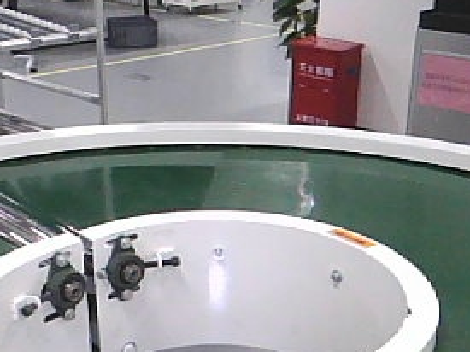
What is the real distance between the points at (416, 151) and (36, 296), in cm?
88.1
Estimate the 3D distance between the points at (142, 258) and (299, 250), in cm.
24.7
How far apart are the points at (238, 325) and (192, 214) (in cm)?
20.4
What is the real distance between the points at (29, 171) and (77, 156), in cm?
10.6
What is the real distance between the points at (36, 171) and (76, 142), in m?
0.103
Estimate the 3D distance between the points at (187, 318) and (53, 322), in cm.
24.8
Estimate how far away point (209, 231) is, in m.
1.340
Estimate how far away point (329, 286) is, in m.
1.292
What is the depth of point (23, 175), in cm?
175.4
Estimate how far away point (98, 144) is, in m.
1.778
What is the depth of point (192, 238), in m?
1.339
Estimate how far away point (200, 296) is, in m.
1.389
